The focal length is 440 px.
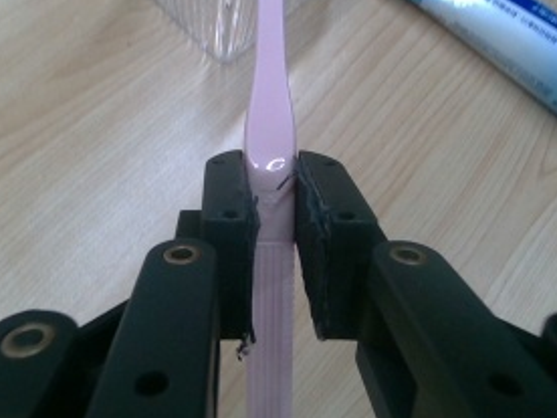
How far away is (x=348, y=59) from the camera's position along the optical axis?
0.832 ft

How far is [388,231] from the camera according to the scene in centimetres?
23.5

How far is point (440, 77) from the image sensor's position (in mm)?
261

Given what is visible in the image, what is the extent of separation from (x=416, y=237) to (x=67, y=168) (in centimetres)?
18.3

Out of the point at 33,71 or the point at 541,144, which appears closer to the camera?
the point at 33,71

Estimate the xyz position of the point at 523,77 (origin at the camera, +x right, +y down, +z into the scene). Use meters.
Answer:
(0.137, -0.074, 0.255)

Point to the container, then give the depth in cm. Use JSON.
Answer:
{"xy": [218, 5], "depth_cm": 19.3}

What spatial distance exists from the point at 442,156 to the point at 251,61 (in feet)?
0.390

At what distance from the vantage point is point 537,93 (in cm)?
25.8

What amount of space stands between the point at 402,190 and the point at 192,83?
127 millimetres

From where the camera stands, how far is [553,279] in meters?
0.245

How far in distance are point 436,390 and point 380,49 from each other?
0.772 ft

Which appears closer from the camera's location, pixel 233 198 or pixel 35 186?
pixel 233 198

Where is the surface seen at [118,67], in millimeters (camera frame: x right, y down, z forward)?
(-87, -77, 228)

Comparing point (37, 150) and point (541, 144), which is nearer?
point (37, 150)

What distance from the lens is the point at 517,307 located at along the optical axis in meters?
0.238

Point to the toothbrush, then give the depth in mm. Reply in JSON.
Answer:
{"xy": [271, 126], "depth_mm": 104}

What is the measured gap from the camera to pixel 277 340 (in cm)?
10.3

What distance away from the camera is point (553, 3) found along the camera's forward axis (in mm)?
288
